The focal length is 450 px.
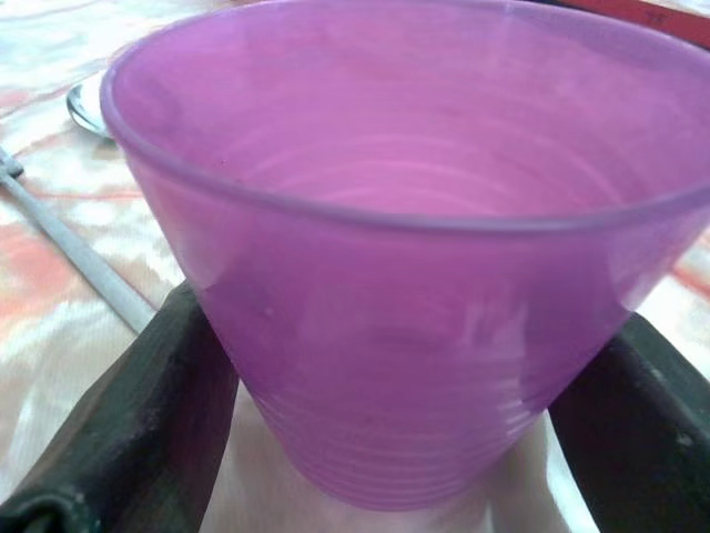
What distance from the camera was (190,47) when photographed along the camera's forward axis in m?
0.067

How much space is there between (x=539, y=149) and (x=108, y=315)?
12.5 cm

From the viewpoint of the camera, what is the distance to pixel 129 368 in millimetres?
61

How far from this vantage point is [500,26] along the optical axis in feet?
0.255

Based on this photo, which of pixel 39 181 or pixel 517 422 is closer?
pixel 517 422

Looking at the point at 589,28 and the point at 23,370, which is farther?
the point at 23,370

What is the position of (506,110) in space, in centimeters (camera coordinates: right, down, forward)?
(2.7, -2.7, 8.2)

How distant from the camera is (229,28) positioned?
0.071m

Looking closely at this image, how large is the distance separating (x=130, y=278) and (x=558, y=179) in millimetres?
129

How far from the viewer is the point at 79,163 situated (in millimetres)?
203

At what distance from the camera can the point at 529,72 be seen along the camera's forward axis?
0.254ft

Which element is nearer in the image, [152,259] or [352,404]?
[352,404]

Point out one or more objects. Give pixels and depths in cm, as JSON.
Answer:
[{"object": "purple cup", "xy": [411, 279], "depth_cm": 4.5}]

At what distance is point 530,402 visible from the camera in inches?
2.47

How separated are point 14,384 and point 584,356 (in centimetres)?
13.5

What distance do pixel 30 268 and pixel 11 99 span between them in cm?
17.7

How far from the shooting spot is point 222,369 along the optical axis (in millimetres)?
74

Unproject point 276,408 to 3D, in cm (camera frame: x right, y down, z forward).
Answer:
(-1.3, 2.3, 7.0)
